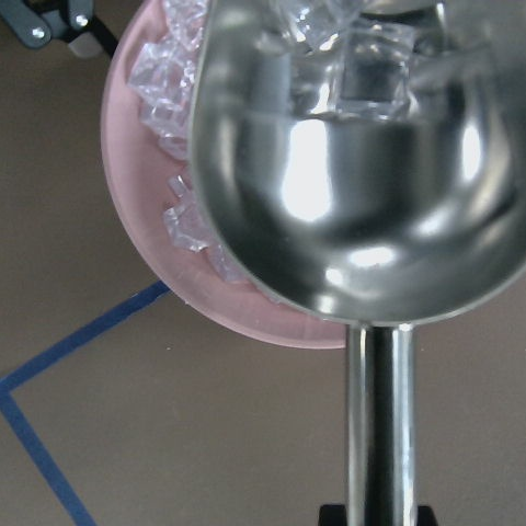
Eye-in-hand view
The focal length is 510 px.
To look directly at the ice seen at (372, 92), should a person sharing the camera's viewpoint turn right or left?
right
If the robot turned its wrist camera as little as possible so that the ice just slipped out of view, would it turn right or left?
left
